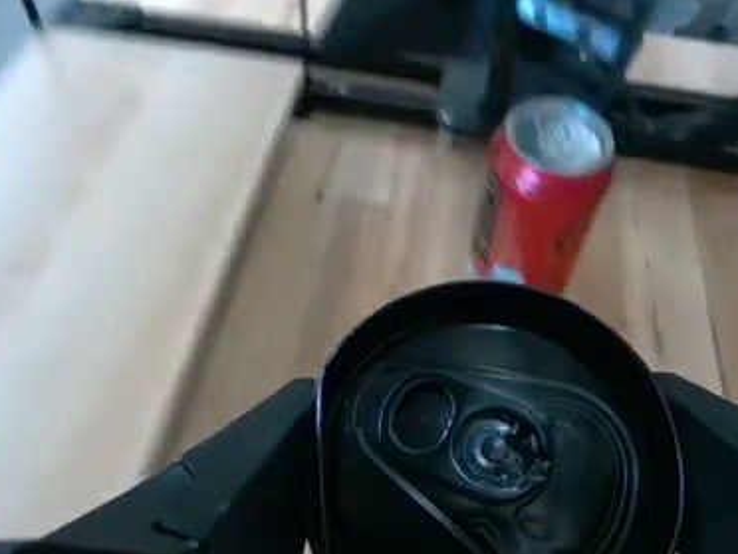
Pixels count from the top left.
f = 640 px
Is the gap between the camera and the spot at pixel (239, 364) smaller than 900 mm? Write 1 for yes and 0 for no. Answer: 1
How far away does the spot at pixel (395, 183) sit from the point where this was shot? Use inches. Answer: Close to 18.3 in.
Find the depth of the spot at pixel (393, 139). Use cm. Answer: About 49.3 cm from the camera.
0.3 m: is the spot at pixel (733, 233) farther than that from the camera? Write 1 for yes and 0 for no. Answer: 1
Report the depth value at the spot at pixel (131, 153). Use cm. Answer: Depth: 41.3 cm.
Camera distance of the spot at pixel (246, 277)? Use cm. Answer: Depth: 40.8 cm.
